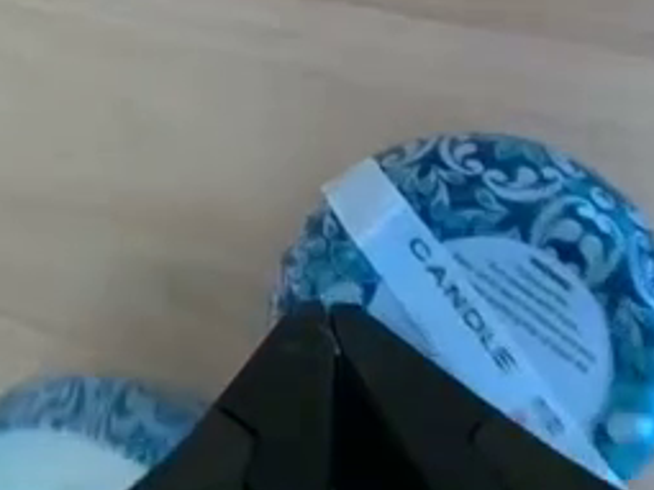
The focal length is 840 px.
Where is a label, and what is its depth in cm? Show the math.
Position in the image: (501, 314)
Edges: (328, 187), (603, 393)
Size in pixels = √((603 - 328)² + (393 - 187)²) = 344 px
Real size ≈ 4.8 cm
Distance = focal length × real size / size in pixels = 840 × 4.8 / 344 = 11.7 cm
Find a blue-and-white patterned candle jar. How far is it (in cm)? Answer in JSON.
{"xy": [552, 242], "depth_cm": 11.5}
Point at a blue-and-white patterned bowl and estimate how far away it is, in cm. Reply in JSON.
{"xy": [62, 442], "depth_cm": 12.5}
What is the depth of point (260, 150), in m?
0.153
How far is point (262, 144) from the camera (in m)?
0.153
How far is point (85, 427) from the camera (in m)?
0.126
